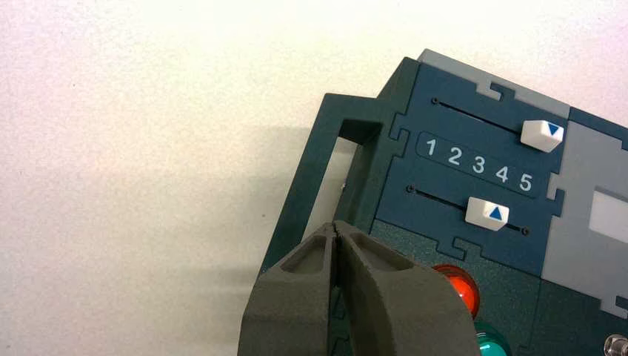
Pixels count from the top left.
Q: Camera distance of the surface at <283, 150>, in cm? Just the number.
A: 26.2
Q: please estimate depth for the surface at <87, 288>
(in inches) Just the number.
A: 8.9
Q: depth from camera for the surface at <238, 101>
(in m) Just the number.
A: 0.265
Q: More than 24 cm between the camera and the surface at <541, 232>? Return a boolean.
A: false
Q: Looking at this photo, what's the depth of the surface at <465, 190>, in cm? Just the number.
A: 17.9
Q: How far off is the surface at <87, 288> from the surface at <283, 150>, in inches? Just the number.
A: 6.8
